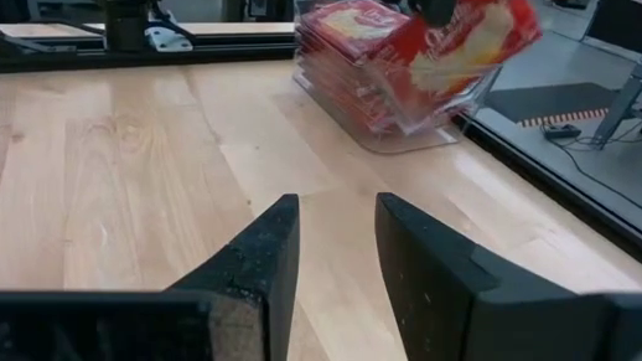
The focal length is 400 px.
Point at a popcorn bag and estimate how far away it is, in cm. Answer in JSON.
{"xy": [395, 73], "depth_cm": 39.7}
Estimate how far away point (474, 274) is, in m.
0.06
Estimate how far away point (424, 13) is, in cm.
29.3
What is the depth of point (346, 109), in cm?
45.6
